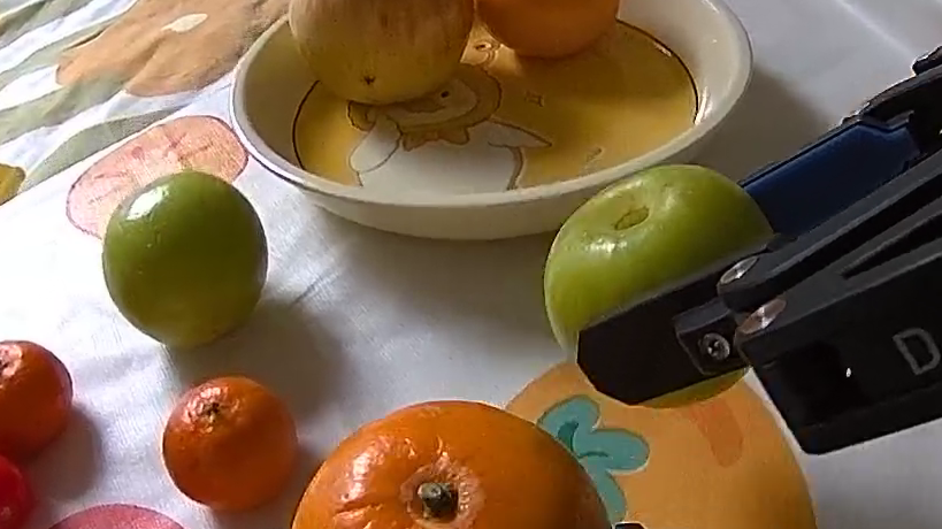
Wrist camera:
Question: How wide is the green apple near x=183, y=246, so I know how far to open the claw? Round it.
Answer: 5 centimetres

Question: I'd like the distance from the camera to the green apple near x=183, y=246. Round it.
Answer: 25 centimetres

